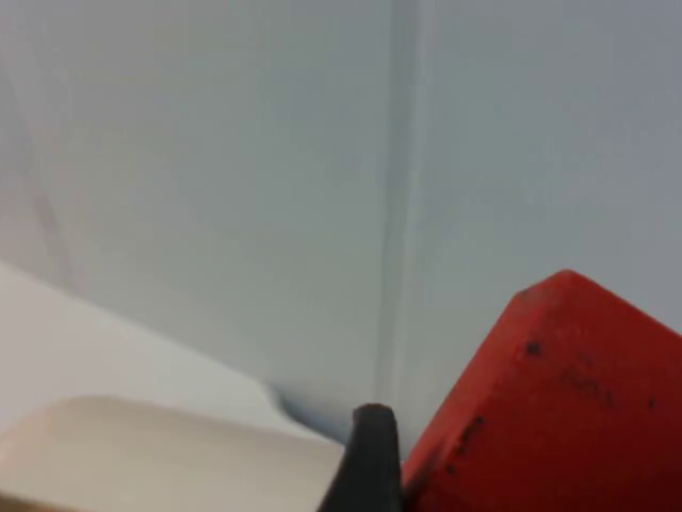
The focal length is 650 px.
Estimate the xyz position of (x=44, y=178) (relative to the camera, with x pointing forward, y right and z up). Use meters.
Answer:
(0.669, -0.301, 0.098)

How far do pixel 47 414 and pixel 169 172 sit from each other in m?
0.25

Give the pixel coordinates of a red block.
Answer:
[554, 405]

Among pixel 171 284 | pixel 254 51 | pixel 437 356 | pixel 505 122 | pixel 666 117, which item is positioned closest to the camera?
pixel 666 117

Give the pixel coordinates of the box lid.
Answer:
[160,447]

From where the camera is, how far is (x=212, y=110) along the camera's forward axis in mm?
504

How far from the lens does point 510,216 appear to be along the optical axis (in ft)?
1.44

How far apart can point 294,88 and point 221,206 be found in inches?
5.98

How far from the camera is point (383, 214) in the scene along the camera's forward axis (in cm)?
48.9

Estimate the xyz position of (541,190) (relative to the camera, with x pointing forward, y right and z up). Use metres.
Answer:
(0.416, 0.129, 0.054)

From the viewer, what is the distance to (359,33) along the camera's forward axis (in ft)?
1.34

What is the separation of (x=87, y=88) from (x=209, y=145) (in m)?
0.12

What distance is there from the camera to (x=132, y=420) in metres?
0.42

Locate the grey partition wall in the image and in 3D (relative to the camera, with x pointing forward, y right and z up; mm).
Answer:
(214, 160), at (537, -103, 94)

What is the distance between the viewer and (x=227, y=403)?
2.223ft

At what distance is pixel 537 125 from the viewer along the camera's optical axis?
390 millimetres

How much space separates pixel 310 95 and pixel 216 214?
0.554ft

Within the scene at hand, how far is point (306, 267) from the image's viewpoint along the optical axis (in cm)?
56.4

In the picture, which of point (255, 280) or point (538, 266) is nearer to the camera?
point (538, 266)

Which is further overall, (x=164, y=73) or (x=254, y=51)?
(x=164, y=73)
